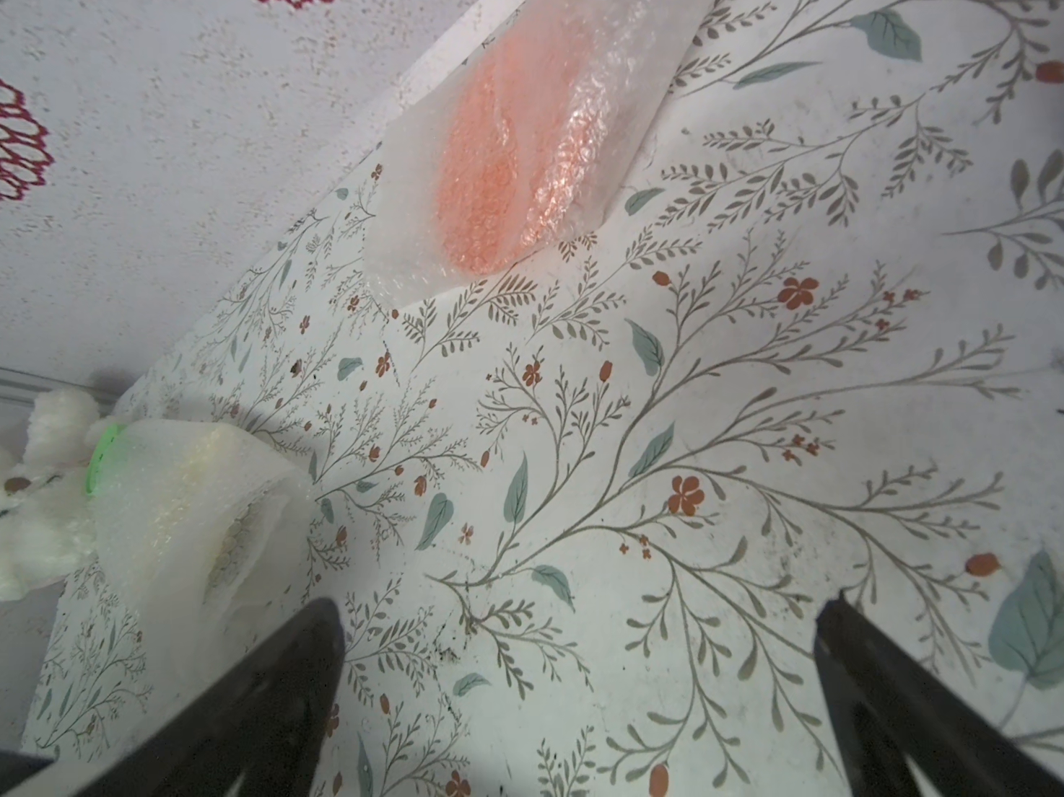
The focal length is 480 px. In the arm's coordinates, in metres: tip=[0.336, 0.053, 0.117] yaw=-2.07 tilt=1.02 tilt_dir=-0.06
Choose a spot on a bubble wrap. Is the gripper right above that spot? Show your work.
Bubble wrap: at (507, 158)
Spot straight below the gripper: (750, 613)
Offset right in the picture ≈ -0.096 m
Offset up in the picture ≈ 0.216 m
Picture right, in the arm's axes = (cos(yaw), sin(yaw)) = (cos(-2.07), sin(-2.07)) = (-0.479, -0.878)
Picture up, in the arm's axes = (-sin(yaw), cos(yaw)) = (0.878, -0.479)
Move = offset right × picture right + offset up × picture up = -0.096 × (-0.479, -0.878) + 0.216 × (0.878, -0.479) = (0.236, -0.019) m
Goal = tip + move = (0.336, 0.053) + (0.236, -0.019) = (0.572, 0.034) m
Distance to move = √(0.236² + (-0.019)²) = 0.237 m
Lined up (within 0.02 m)? 0.237 ≥ 0.02, so no
